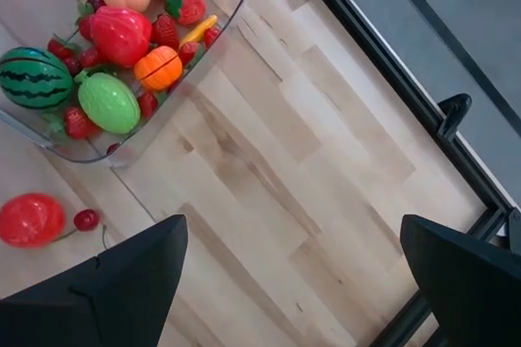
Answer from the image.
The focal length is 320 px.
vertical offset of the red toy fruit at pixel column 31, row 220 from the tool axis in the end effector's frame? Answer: Down: 8.8 cm.
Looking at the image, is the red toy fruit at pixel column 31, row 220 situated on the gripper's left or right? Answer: Left!
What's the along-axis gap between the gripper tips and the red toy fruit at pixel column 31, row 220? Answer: About 16.4 cm.
